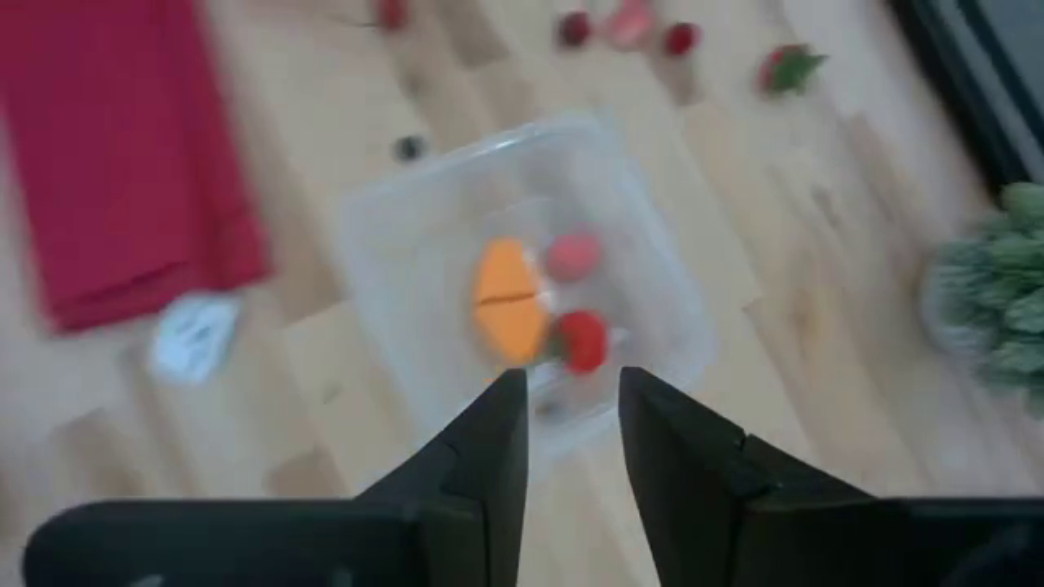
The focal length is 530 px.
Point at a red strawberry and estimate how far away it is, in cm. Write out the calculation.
Position in the image: (581, 331)
Edge pixels: (574, 311), (593, 368)
Size in the image = sqrt((593 - 574)^2 + (368 - 311)^2) = 60 px
Actual size ≈ 3.7 cm
Distance from the camera = focal length * actual size / size in the image = 530 * 3.7 / 60 = 32.7 cm
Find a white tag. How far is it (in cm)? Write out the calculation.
Position in the image: (198, 318)
Edge pixels: (178, 384), (205, 294)
Size in the image = sqrt((205 - 178)^2 + (384 - 294)^2) = 94 px
Actual size ≈ 5.6 cm
Distance from the camera = focal length * actual size / size in the image = 530 * 5.6 / 94 = 31.6 cm
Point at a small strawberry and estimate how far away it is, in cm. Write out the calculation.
Position in the image: (791, 62)
Edge pixels: (769, 55), (806, 82)
Size in the image = sqrt((806 - 769)^2 + (82 - 55)^2) = 46 px
Actual size ≈ 3.4 cm
Distance from the camera = focal length * actual size / size in the image = 530 * 3.4 / 46 = 39.2 cm
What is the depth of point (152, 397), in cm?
30.7
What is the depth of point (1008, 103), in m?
0.42
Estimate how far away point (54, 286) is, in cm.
28.9
